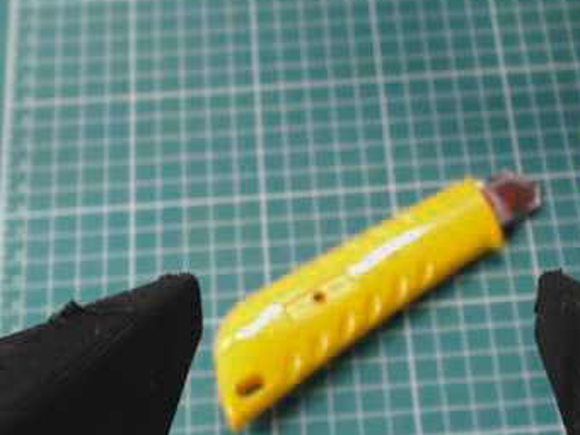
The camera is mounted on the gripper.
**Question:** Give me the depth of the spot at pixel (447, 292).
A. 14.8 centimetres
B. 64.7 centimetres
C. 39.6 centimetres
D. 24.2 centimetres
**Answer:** C

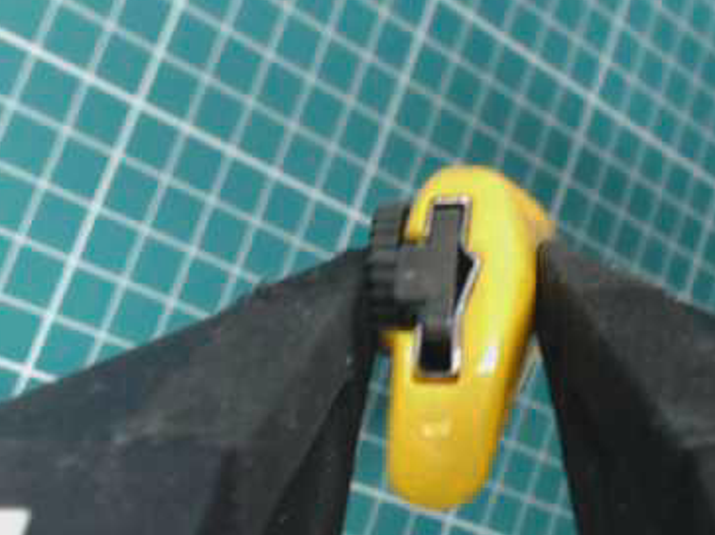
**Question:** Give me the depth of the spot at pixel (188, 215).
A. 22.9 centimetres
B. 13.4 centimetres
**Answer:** A

